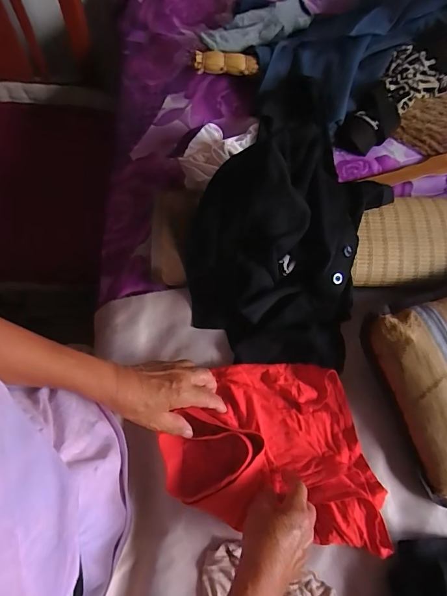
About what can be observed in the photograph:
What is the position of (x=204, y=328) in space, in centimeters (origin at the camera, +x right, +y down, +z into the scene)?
(-2.5, 4.1, 49.9)

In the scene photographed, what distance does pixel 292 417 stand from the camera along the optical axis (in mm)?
468

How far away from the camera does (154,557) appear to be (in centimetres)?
41.8

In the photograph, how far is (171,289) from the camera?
20.15 inches

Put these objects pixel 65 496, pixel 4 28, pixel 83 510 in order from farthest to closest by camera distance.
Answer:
pixel 4 28
pixel 83 510
pixel 65 496

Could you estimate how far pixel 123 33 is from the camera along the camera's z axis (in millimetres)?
716

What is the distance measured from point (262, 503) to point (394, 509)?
0.183m

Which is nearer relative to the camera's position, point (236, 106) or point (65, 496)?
point (65, 496)

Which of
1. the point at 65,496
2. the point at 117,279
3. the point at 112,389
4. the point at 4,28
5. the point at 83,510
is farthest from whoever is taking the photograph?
the point at 4,28

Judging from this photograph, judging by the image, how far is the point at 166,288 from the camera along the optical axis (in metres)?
0.514

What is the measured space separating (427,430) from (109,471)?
1.156 feet

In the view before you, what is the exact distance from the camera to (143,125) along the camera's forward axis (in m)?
0.629

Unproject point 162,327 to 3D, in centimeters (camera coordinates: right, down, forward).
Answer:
(-8.4, 4.0, 50.5)

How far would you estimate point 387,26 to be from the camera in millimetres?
628

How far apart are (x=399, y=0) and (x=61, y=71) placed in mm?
677

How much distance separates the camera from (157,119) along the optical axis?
62.4cm

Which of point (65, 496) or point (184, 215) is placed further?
point (184, 215)

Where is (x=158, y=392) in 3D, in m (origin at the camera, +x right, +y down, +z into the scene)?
(-0.068, 0.099, 0.390)

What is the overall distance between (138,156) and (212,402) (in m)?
0.426

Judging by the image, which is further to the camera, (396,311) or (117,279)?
(117,279)

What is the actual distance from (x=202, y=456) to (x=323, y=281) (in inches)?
9.99

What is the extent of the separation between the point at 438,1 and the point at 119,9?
1.975ft

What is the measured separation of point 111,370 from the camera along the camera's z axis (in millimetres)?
379
